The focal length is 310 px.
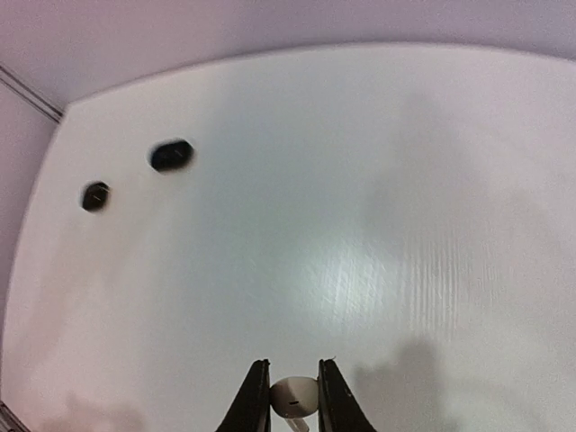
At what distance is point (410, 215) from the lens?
0.293 metres

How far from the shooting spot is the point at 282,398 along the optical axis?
79 mm

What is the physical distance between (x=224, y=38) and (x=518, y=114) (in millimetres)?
427

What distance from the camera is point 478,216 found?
27.3 cm

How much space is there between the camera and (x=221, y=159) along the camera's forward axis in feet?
1.239

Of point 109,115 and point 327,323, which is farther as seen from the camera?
point 109,115

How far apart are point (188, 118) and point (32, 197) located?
0.419m

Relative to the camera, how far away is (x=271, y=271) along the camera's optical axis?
1.025ft

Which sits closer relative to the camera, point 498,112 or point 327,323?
point 327,323

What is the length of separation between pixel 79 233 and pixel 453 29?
64.0 centimetres

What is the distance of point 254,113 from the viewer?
389 millimetres

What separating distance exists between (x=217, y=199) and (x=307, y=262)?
0.134m

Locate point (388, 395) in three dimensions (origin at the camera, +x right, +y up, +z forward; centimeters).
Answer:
(9.2, -16.7, 24.2)

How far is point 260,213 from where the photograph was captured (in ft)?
1.109

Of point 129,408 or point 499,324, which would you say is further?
point 129,408

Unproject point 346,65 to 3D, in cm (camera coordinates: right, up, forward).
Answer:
(7.8, 20.5, 38.1)

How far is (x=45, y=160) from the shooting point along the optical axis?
1.719 ft

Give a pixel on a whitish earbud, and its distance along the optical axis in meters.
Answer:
(292,396), 0.080 meters
